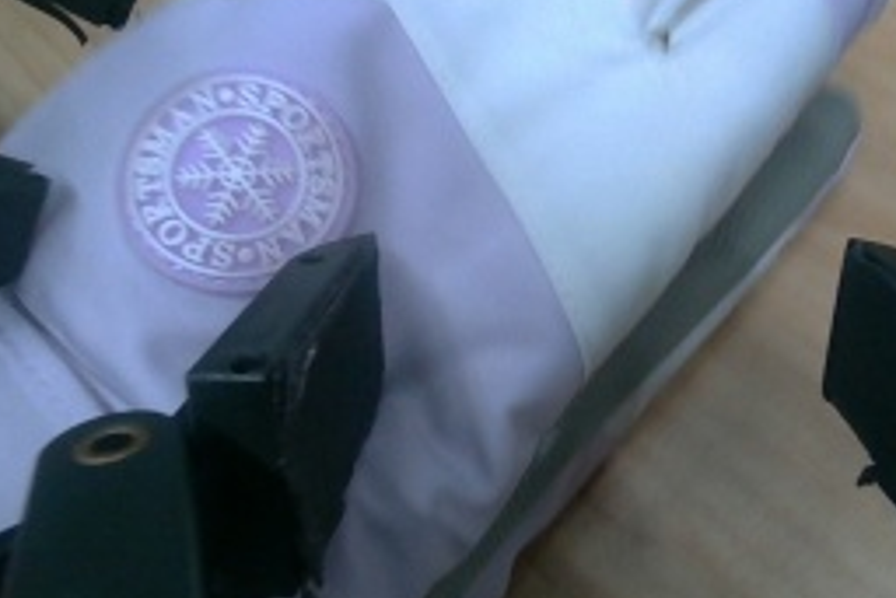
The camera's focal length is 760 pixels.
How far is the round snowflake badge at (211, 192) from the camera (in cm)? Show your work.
Real size: about 2.3 cm
Edges: (142, 240), (327, 114)
Size in pixels = sqrt((327 - 142)^2 + (240 - 114)^2) = 224 px
Distance = focal length * real size / size in pixels = 760 * 2.3 / 224 = 7.8 cm
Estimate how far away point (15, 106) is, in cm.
19.5
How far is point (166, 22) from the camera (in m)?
0.088
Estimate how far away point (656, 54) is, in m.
0.095
